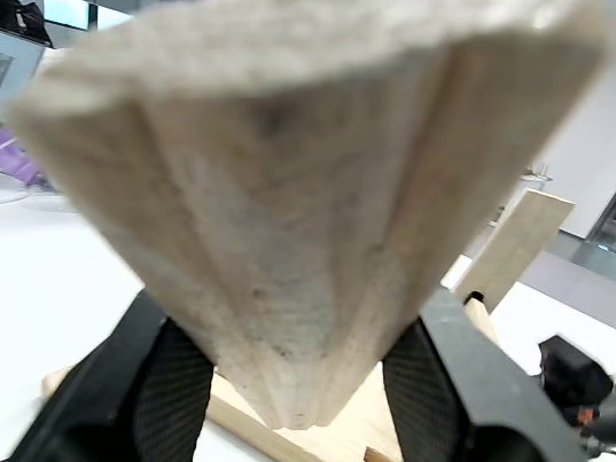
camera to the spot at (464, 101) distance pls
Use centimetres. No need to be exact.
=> About 4 cm
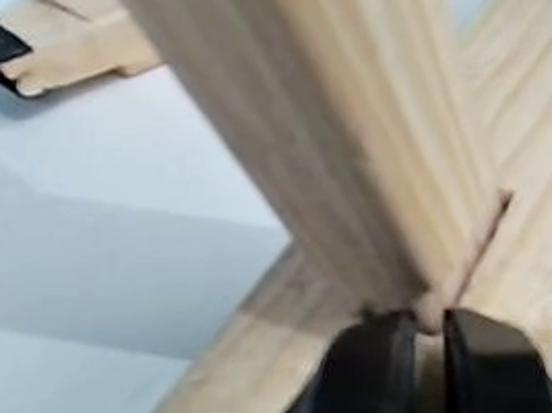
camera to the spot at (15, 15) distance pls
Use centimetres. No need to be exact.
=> About 24 cm
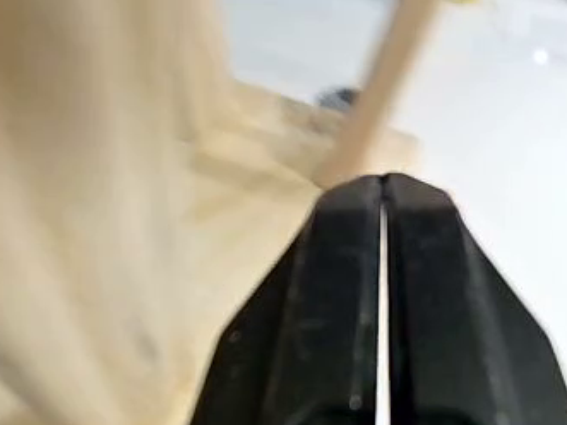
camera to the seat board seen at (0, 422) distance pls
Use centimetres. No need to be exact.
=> About 20 cm
